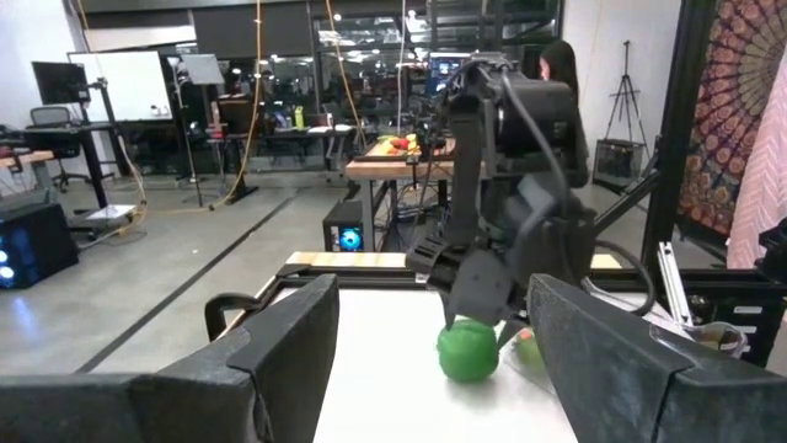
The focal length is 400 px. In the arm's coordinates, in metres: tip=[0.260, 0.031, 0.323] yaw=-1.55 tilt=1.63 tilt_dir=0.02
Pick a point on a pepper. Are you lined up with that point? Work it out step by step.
Pepper: pixel (469, 351)
Where the gripper would land if lowered straight down: below the image
Gap right in the image: about 0.075 m
Gap up in the image: about 0.348 m
Image right, in the arm's axes = (cos(yaw), sin(yaw)) = (cos(-1.55), sin(-1.55)) = (0.021, -1.000)
Image up, in the arm's axes = (-sin(yaw), cos(yaw)) = (1.000, 0.021)
Move = gap right * image right + gap up * image up = 0.075 * (0.021, -1.000) + 0.348 * (1.000, 0.021) = (0.350, -0.068) m
Target = tip + move = (0.260, 0.031) + (0.350, -0.068) = (0.610, -0.037) m
Distance to move = sqrt(0.350^2 + (-0.068)^2) = 0.357 m
Lined up (within 0.02 m)? 0.357 >= 0.02, so no
